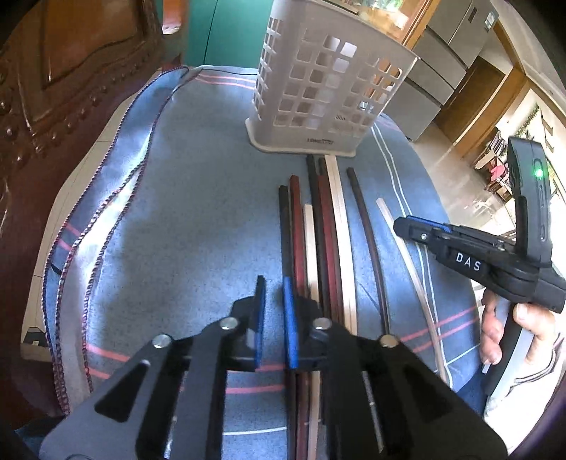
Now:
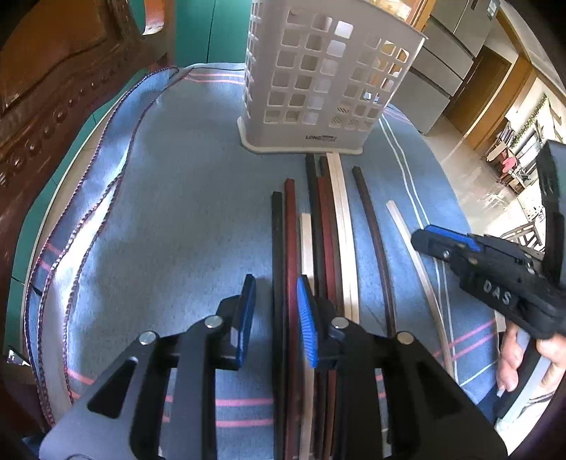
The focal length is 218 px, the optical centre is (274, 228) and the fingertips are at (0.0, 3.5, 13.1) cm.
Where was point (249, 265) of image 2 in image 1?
[262, 246]
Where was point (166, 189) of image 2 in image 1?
[186, 178]
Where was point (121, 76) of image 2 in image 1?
[144, 71]
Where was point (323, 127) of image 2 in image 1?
[323, 132]
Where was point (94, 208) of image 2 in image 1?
[118, 191]
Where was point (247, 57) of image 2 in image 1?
[261, 66]
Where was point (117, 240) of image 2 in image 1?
[142, 220]
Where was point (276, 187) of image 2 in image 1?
[283, 181]
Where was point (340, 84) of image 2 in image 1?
[341, 95]
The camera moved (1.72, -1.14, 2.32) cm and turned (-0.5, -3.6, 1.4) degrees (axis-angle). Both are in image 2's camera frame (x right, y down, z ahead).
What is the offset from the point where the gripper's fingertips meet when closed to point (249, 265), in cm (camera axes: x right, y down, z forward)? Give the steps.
Same point in image 1: (262, 246)
Lens distortion: small
With the camera's turn undone = (262, 246) rotated by (0.5, 3.6, -1.4) degrees = (276, 244)
Parallax in x = 276 - 249 = 27 px
Pixels from centre = 276 - 274 = 2 px
Depth = (focal length * move right - pixels from centre * move ahead) / parallax = (218 * 1.72 - 2 * 2.32) / 27 = (374.96 - 4.64) / 27 = 370.32 / 27 = 13.7 cm
Right of the camera = (x - centre x) * depth / focal length = (249 - 274) * 13.7 / 218 = -1.6 cm
Down from the camera = (y - centre y) * depth / focal length = (265 - 228) * 13.7 / 218 = 2.3 cm
From the fingertips = (right, down, depth) - fingertips = (-1.6, 2.3, 13.7) - (0.0, 3.5, 13.1) = (-1.6, -1.2, 0.6) cm
Is that point where the fingertips would close? maybe
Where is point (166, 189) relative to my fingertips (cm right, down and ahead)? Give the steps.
Same point in image 1: (186, 178)
Lens distortion: too large to triangulate
Estimated depth ≈ 14.3 cm
Right of the camera ≈ -7.9 cm
Down from the camera ≈ -2.8 cm
From the fingertips = (right, down, depth) - fingertips = (-7.9, -2.8, 14.3) - (0.0, 3.5, 13.1) = (-7.9, -6.3, 1.2) cm
Is that point where the fingertips would close? no
